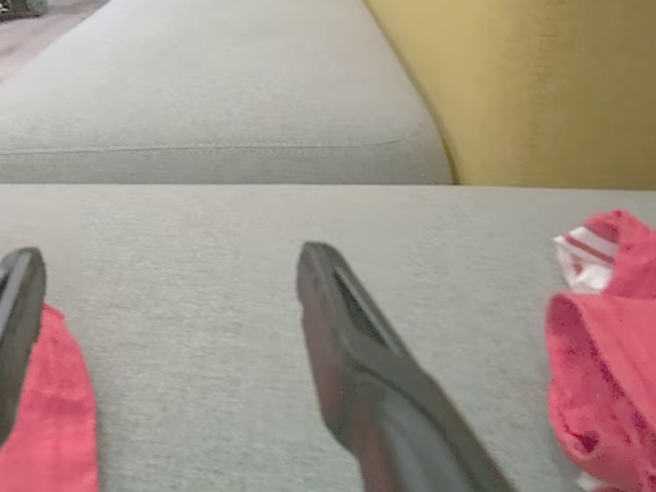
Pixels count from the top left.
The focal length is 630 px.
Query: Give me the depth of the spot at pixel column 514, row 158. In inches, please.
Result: 23.4 inches.
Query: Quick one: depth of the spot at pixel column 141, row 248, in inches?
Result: 13.2 inches.
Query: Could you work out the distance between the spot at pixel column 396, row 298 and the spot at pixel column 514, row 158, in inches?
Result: 13.0 inches.
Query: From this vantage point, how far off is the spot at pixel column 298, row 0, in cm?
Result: 108.3 centimetres.
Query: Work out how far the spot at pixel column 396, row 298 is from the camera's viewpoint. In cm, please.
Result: 30.6 centimetres.
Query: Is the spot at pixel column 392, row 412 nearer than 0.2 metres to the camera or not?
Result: Yes.
